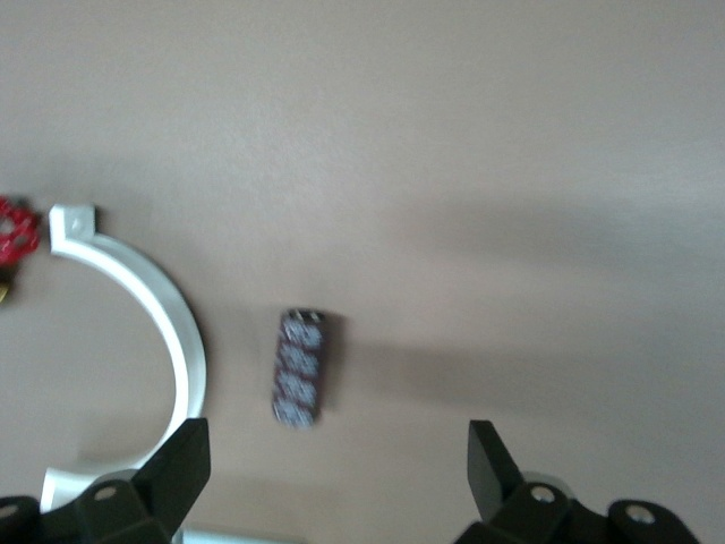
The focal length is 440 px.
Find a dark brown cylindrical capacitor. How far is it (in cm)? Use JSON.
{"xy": [303, 328], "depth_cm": 23.6}
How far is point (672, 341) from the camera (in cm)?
23.6
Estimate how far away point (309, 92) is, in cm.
23.9
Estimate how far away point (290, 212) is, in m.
0.252
